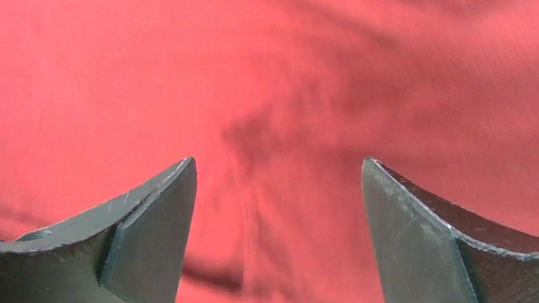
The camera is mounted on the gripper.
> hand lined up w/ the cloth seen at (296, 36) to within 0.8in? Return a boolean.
true
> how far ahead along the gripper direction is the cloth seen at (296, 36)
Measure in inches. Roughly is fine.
4in from the fingertips.
